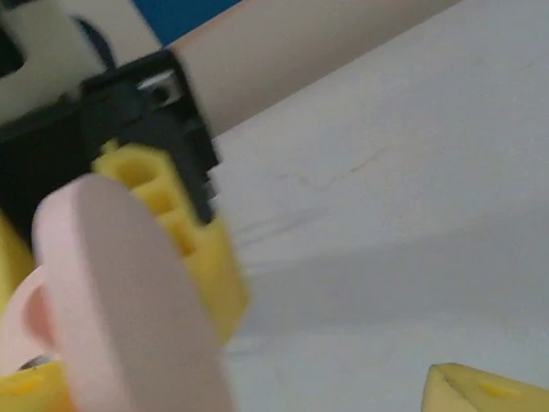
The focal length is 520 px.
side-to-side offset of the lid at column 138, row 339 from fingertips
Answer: 1.9 centimetres to the left
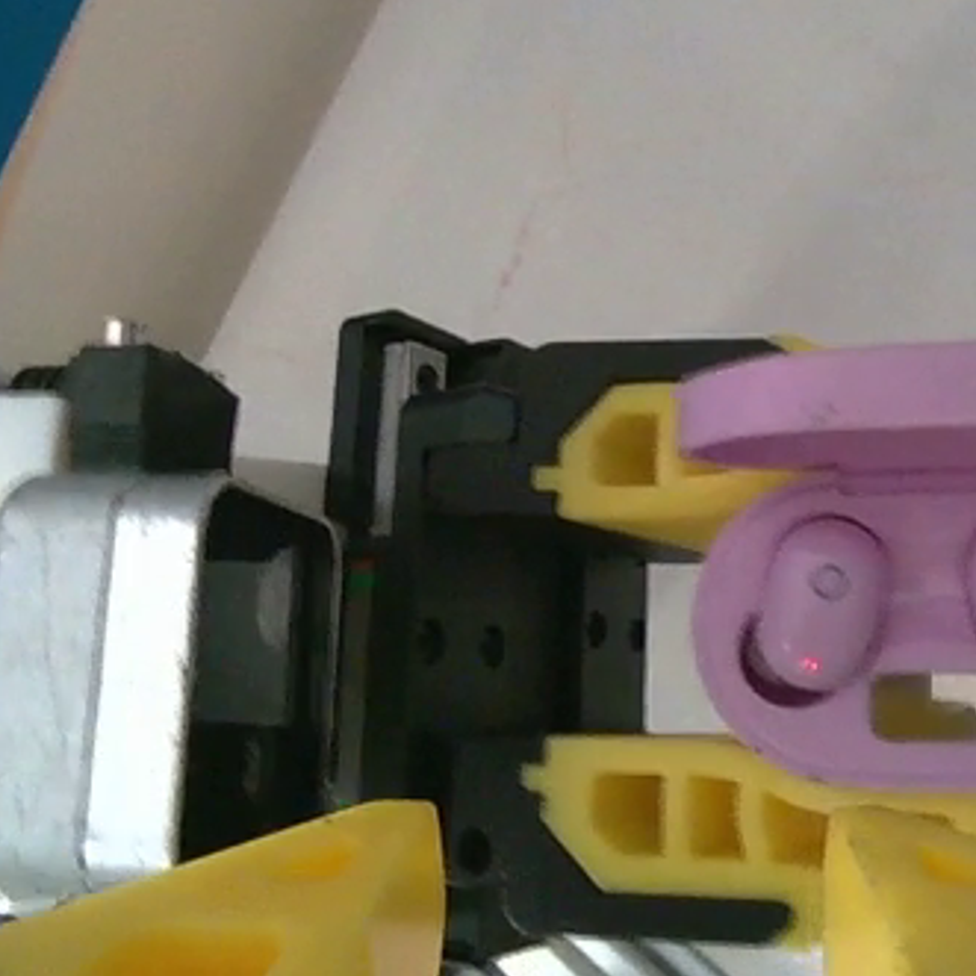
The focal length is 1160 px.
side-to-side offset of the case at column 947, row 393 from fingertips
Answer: 3.1 centimetres to the right
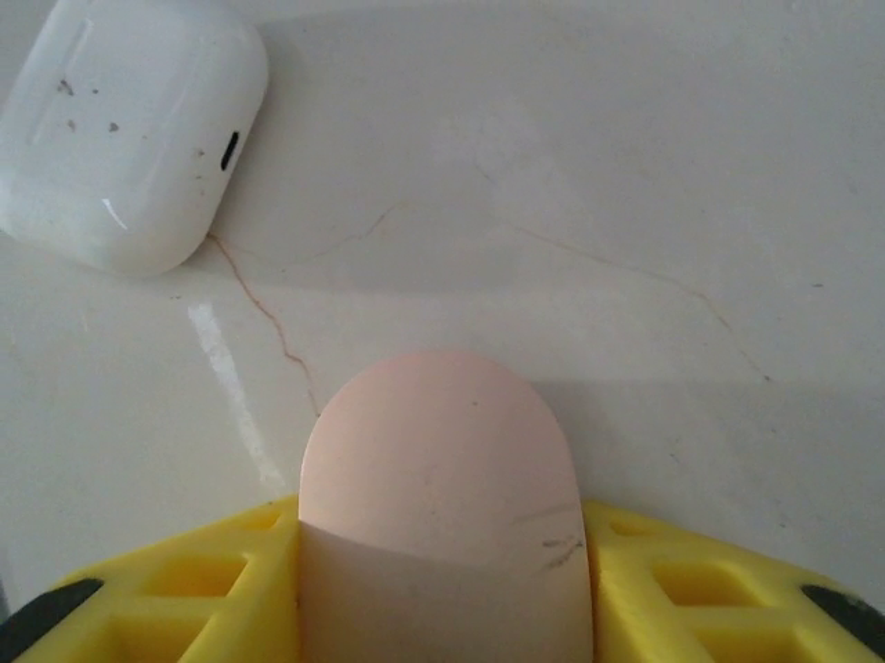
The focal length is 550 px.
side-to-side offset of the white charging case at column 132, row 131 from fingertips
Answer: 5.9 centimetres to the left
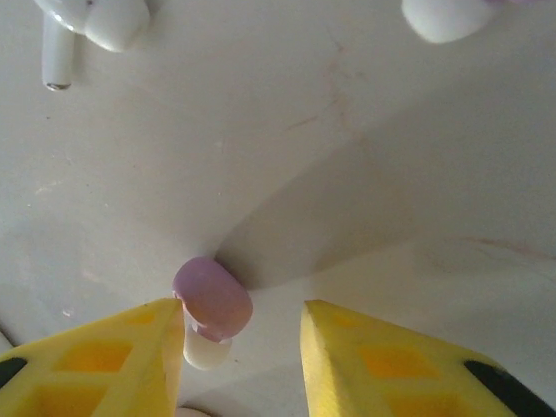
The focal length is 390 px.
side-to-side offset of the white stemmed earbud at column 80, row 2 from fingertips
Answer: 2.9 centimetres to the left
